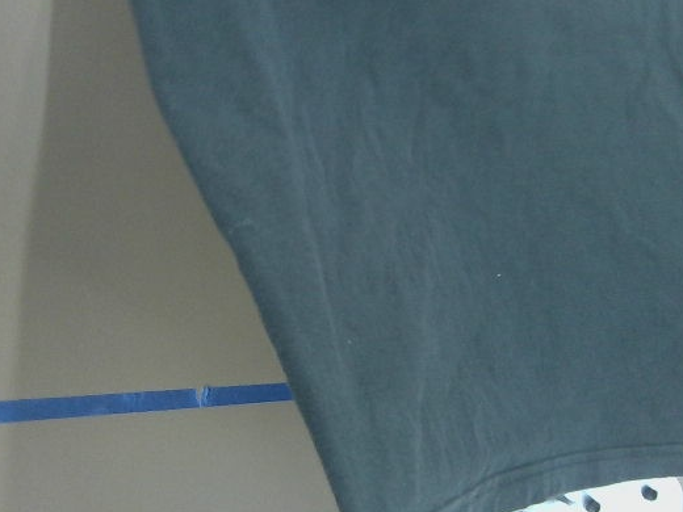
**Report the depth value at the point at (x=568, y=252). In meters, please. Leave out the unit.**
0.338

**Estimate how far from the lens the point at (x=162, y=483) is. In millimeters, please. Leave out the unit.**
296

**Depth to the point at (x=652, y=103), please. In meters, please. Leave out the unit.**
0.367

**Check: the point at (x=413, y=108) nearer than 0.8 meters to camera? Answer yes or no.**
Yes.

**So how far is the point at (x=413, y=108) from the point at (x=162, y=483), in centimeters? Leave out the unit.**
22.4

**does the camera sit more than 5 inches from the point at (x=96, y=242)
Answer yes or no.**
Yes.

